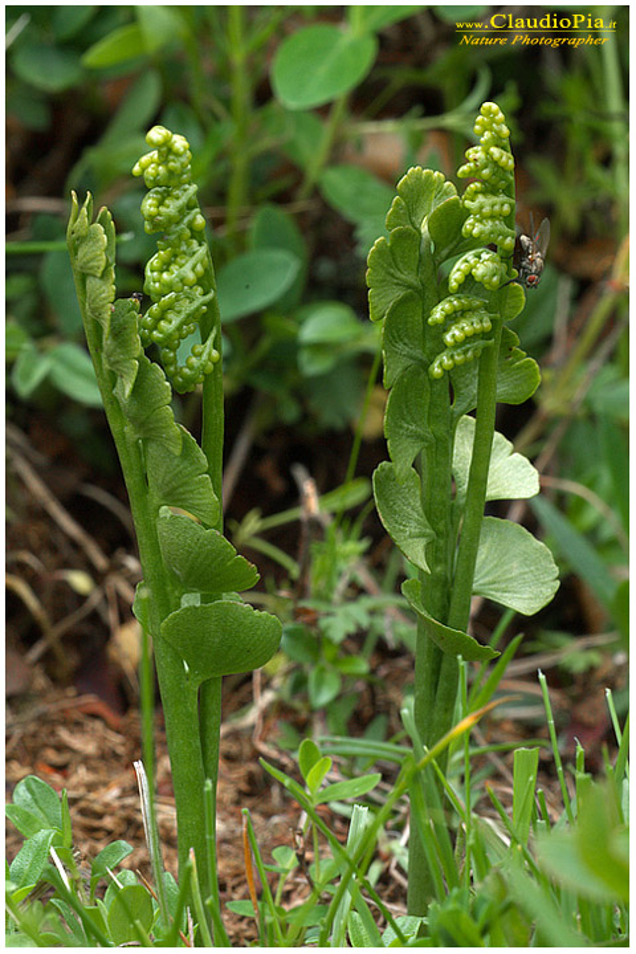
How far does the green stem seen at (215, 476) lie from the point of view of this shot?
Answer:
Approx. 15.0 cm
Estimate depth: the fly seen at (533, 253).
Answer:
Approx. 15.0 cm
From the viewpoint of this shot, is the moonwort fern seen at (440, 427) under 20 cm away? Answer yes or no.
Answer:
Yes
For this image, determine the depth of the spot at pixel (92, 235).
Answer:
Approx. 13.9 cm
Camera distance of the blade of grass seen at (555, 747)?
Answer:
Approx. 15.0 cm
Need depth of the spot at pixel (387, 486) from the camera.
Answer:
Approx. 15.2 cm
